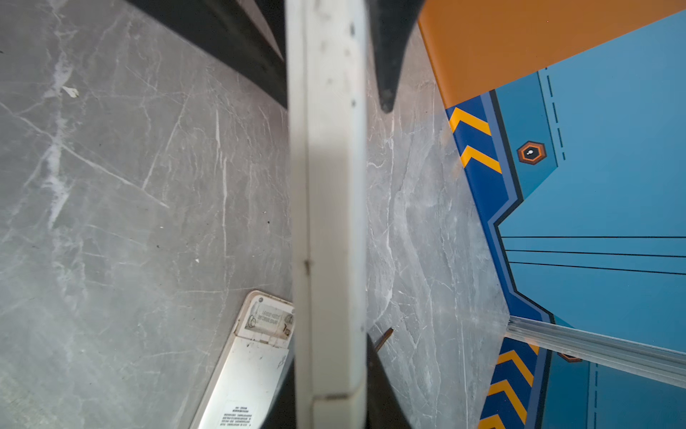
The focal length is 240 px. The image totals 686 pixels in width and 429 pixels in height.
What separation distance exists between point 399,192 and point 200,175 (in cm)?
27.6

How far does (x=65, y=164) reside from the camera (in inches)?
6.27

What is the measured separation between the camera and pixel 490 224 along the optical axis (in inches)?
23.58

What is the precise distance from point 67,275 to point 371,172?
1.000ft

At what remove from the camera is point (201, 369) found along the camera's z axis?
0.198 metres

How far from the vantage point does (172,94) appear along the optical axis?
0.199 meters

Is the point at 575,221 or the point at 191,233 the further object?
the point at 575,221

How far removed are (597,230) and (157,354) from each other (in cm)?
70.4

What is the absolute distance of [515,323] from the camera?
26.00 inches

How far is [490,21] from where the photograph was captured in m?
0.416

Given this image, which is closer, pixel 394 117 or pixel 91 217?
pixel 91 217

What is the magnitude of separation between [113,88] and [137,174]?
0.198ft

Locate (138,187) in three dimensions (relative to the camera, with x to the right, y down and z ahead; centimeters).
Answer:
(-14.8, -1.4, 18.1)

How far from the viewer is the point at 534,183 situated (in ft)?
1.623

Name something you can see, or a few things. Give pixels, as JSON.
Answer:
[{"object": "white remote control", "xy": [328, 223]}]

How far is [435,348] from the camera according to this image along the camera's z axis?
1.341 feet

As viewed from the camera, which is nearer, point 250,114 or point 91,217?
point 91,217

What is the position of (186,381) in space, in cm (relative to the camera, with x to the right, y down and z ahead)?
(-11.8, 12.9, 19.1)
